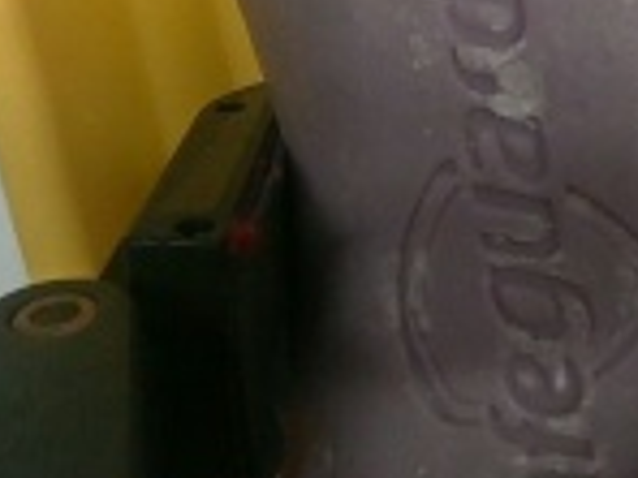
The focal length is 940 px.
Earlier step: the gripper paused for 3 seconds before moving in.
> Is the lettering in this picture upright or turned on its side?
The lettering is turned on its side, running up the picture.
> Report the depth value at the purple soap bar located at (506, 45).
about 63 millimetres
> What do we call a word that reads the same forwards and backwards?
A word that reads the same both ways is called a palindrome.
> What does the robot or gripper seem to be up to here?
It seems to be handling or reaching for the purple bar with molded lettering.
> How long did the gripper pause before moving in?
3 seconds
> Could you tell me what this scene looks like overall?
A dull purple bar with letters and curved lines molded into its surface fills the right side of this blurry close-up. A black gripper part with a small red spot is next to it on the left, and something bright yellow is behind them.
